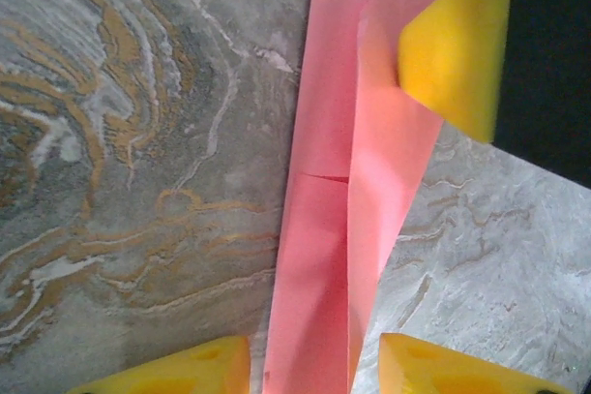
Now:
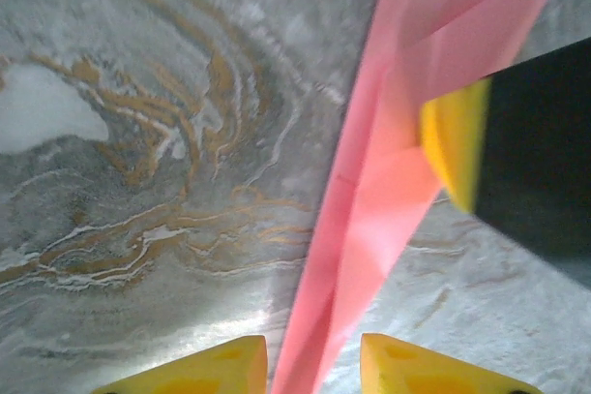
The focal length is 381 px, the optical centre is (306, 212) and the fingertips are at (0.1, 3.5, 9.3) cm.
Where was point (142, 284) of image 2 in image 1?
[40, 343]
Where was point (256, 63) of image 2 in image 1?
[170, 22]
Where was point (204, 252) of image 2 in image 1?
[129, 284]
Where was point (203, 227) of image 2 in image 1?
[123, 252]
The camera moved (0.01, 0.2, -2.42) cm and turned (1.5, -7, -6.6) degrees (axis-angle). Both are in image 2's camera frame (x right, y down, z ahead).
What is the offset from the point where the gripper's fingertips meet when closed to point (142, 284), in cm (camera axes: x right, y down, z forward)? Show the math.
Match in image 1: (40, 343)
Lens distortion: small
With the camera's turn undone = (40, 343) rotated by (-1.5, 7, 6.6) degrees = (90, 317)
Shift in x = 90 - 142 = -52 px
Pixels from centre = 90 - 306 = -216 px
Depth = (focal length * move right - pixels from centre * move ahead) / shift = (381 * 0.01 - (-216) * (-2.42)) / (-52) = (3.81 - 522.72) / (-52) = -518.91 / (-52) = 10.0 cm
Right of the camera = (x - centre x) * depth / focal length = (142 - 306) * 10.0 / 381 = -4.3 cm
Down from the camera = (y - centre y) * depth / focal length = (284 - 212) * 10.0 / 381 = 1.9 cm
Offset = (right, down, depth) - fingertips = (-4.3, 1.9, 10.0) - (0.1, 3.5, 9.3) = (-4.4, -1.6, 0.7) cm
Between the fingers? maybe
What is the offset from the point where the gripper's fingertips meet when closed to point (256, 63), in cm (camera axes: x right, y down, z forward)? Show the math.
Match in image 1: (170, 22)
Lens distortion: small
With the camera's turn undone = (170, 22) rotated by (-1.5, 7, 6.6) degrees = (243, 29)
Shift in y = 29 - 63 = -34 px
Pixels from centre = 29 - 212 = -183 px
Depth = (focal length * move down - pixels from centre * move ahead) / shift = (381 * 0.2 - (-183) * (-2.42)) / (-34) = (76.2 - 442.86) / (-34) = -366.66 / (-34) = 10.8 cm
Right of the camera = (x - centre x) * depth / focal length = (256 - 306) * 10.8 / 381 = -1.4 cm
Down from the camera = (y - centre y) * depth / focal length = (63 - 212) * 10.8 / 381 = -4.2 cm
Offset = (right, down, depth) - fingertips = (-1.4, -4.2, 10.8) - (0.1, 3.5, 9.3) = (-1.5, -7.7, 1.5) cm
Between the fingers? no
